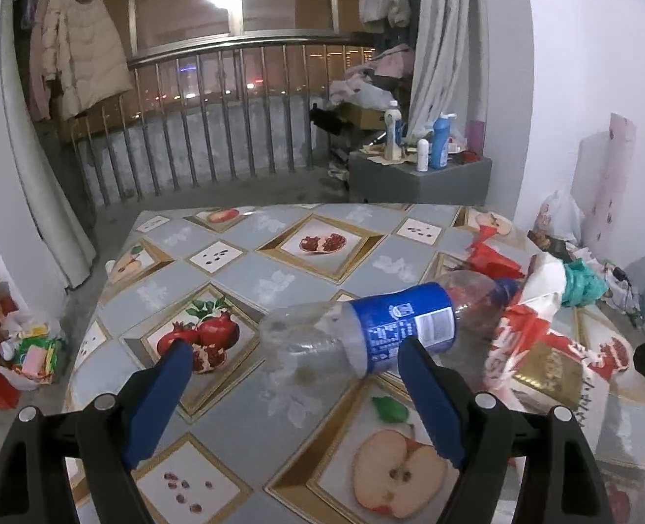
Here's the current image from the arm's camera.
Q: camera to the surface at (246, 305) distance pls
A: 0.307 m.
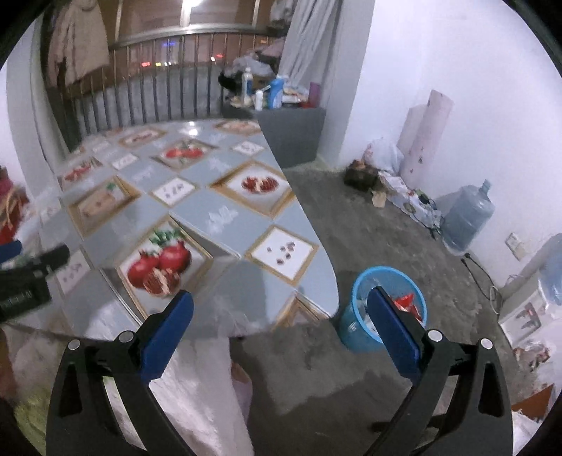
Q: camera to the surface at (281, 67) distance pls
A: 1.151 m.
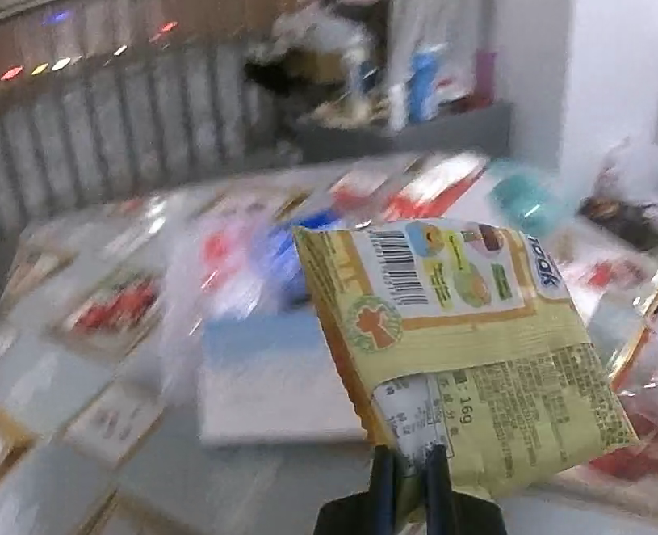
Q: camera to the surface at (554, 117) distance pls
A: 1.366 m.
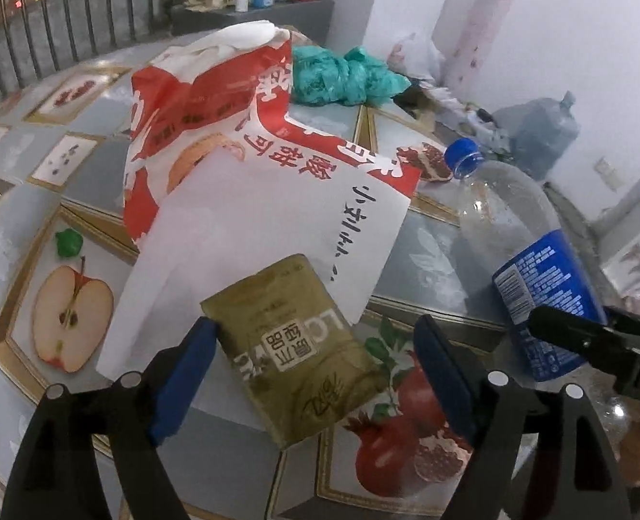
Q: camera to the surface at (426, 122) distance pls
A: 1.111 m.
